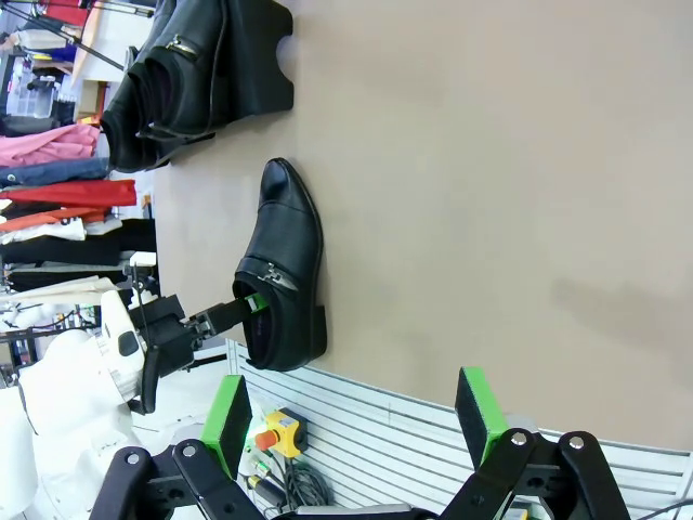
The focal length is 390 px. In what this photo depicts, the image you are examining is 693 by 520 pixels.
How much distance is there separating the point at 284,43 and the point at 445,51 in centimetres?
27.6

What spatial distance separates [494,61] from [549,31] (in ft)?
0.21

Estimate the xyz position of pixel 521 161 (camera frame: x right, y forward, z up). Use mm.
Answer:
(155, 318, 93)

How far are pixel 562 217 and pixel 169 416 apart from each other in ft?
3.58

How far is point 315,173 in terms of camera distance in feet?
1.63

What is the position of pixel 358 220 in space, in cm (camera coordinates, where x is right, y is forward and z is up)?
(1.5, 45.5, 5.4)

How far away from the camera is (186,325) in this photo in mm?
442

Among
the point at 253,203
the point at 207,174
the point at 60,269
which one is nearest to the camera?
the point at 253,203

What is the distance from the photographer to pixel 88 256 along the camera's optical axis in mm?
1587

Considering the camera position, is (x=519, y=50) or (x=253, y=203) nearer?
(x=519, y=50)

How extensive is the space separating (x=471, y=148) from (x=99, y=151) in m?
1.97

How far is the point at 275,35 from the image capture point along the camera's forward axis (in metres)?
0.48

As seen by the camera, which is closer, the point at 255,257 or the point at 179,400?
the point at 255,257

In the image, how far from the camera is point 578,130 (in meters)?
0.28

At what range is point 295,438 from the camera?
76.3cm

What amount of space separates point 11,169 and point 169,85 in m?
1.58

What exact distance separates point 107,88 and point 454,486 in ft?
20.68

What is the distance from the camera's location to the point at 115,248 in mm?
1683

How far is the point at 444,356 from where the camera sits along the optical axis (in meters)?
0.39

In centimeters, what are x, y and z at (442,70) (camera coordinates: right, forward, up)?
(9.7, 35.8, 19.9)

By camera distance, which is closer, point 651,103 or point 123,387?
point 651,103

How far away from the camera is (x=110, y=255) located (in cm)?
166.7

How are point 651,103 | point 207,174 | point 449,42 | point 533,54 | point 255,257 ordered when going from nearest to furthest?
point 651,103, point 533,54, point 449,42, point 255,257, point 207,174
